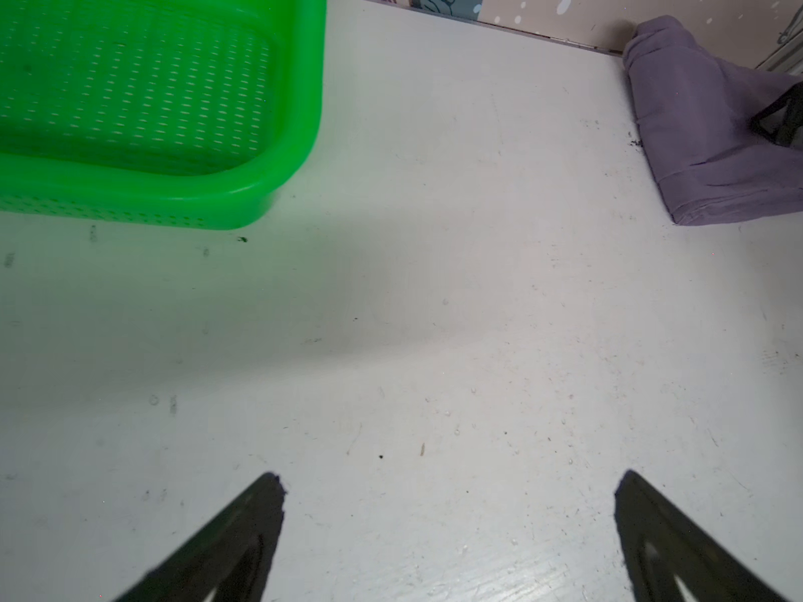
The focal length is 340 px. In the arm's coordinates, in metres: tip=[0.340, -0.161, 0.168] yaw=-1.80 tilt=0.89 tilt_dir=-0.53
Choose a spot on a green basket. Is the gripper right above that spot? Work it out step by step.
Green basket: pixel (305, 105)
Going straight down, the gripper lands at: (370, 456)
Gap right in the image ≈ -0.061 m
Gap up in the image ≈ 0.169 m
Image right, in the arm's axes = (cos(yaw), sin(yaw)) = (cos(-1.80), sin(-1.80)) = (-0.227, -0.974)
Image up, in the arm's axes = (-sin(yaw), cos(yaw)) = (0.974, -0.227)
Move = gap right · image right + gap up · image up = -0.061 · (-0.227, -0.974) + 0.169 · (0.974, -0.227) = (0.178, 0.021) m
New position = tip + move = (0.340, -0.161) + (0.178, 0.021) = (0.518, -0.140) m
Length of the move = √(0.178² + 0.021²) = 0.179 m
Lined up (within 0.02 m)? 0.179 ≥ 0.02, so no
